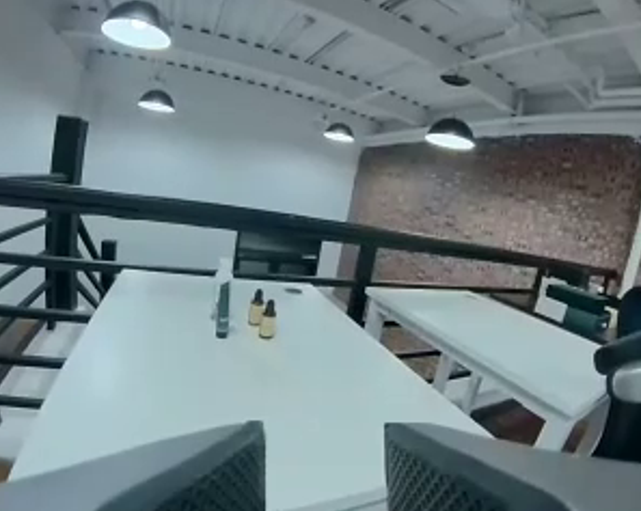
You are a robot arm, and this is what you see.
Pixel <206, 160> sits 5.79 m from the camera.
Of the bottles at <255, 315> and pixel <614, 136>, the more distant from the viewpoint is pixel <614, 136>.
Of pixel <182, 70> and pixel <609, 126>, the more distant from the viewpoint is pixel <182, 70>.
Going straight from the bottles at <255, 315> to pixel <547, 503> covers 0.69 m.
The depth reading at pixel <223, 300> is 0.66 m.
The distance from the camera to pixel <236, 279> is 1.03 m.
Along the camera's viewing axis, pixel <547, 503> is 0.05 m out.
